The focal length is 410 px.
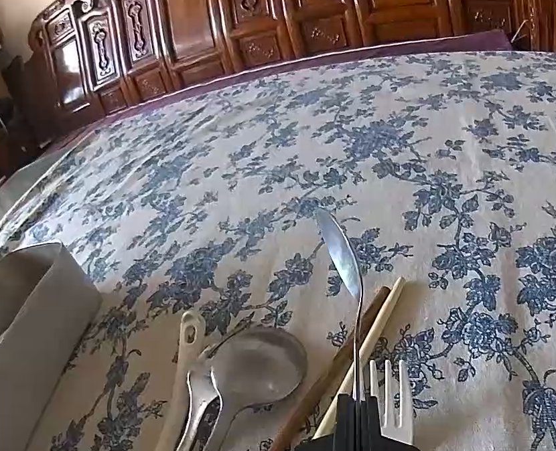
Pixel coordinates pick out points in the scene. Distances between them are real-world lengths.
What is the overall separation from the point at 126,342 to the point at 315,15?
3.899 feet

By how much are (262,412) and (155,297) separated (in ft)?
0.43

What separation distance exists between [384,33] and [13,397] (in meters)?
1.22

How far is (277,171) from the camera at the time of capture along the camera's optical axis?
0.35 meters

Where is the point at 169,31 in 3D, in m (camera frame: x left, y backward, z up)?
(0.423, -1.386, 0.732)

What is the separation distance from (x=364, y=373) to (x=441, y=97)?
33.0 centimetres

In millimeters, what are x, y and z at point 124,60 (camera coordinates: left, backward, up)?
(643, -1518, 690)

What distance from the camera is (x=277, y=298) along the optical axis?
0.23 meters

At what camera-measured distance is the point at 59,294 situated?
0.26 m

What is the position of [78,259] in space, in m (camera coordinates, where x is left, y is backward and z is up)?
(0.198, -0.373, -0.024)

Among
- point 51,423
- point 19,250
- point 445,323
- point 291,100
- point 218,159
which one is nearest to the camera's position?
point 445,323

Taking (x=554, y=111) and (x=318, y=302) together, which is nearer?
(x=318, y=302)

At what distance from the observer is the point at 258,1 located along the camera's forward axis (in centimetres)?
121.7

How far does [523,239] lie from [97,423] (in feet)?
0.88

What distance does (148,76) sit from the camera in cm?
150.1

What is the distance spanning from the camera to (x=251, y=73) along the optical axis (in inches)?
48.35

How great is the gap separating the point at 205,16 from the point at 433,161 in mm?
1286

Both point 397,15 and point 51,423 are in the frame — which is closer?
point 51,423

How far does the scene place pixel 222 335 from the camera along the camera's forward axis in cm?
22.3

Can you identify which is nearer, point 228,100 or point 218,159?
point 218,159

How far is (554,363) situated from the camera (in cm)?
14.1

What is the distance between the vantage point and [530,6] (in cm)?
70.1

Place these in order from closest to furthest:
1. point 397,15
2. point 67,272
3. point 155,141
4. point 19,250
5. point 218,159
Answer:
point 67,272
point 19,250
point 218,159
point 155,141
point 397,15
